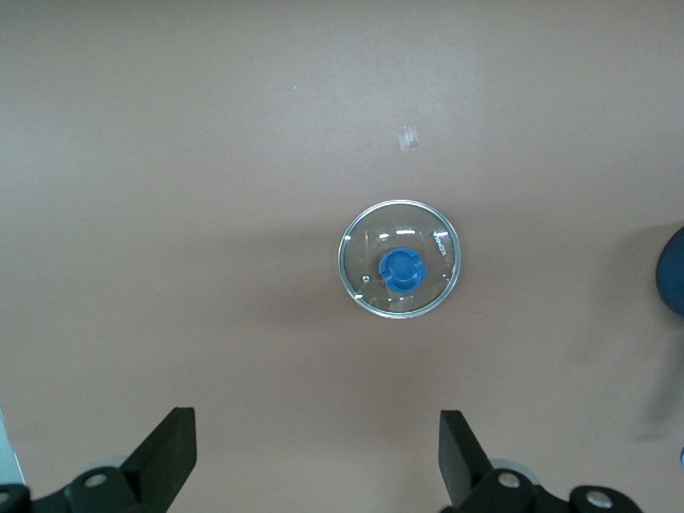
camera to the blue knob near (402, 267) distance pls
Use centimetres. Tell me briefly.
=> 53.7 cm from the camera.
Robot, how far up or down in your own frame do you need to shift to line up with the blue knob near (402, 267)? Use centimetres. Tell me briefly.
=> Moving 2.1 cm up aligns it.
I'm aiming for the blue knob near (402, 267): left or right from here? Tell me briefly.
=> It's right for the blue knob near (402, 267).
